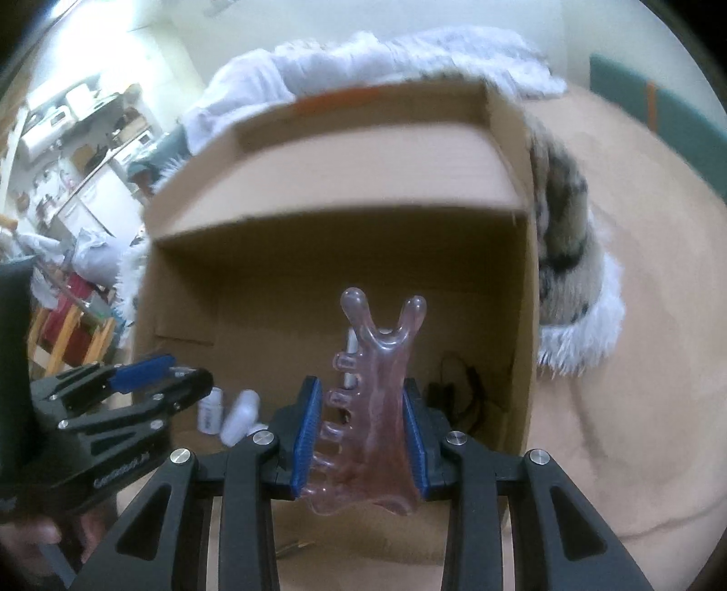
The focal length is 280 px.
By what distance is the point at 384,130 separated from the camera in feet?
0.71

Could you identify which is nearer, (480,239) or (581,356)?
(480,239)

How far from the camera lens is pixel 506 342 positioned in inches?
5.98

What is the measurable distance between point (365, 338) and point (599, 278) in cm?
22.9

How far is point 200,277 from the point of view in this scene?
249 millimetres

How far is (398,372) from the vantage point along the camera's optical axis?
0.12 meters

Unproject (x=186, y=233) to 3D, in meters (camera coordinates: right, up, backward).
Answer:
(-0.130, 0.060, -0.173)

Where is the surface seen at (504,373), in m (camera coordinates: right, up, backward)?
(0.086, -0.035, -0.151)

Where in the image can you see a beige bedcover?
(636,318)

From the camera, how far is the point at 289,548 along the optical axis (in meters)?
0.17

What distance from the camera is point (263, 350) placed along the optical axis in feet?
0.83

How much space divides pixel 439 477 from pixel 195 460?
7.0 centimetres

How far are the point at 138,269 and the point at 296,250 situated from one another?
0.28 metres

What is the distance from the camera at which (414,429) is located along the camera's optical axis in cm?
8.5

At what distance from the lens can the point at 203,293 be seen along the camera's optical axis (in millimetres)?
256

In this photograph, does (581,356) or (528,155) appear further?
(581,356)

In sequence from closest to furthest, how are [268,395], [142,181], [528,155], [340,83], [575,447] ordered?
[528,155]
[575,447]
[268,395]
[142,181]
[340,83]

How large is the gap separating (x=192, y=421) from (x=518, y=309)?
0.30 metres
